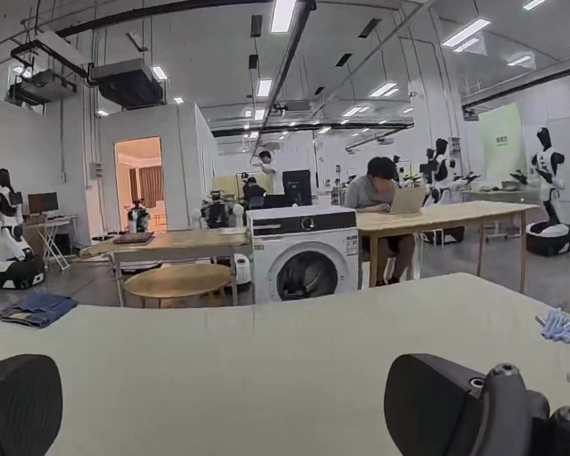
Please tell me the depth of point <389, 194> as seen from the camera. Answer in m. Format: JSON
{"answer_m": 2.36}

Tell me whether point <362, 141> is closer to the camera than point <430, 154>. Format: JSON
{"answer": false}

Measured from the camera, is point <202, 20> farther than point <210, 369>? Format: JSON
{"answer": true}

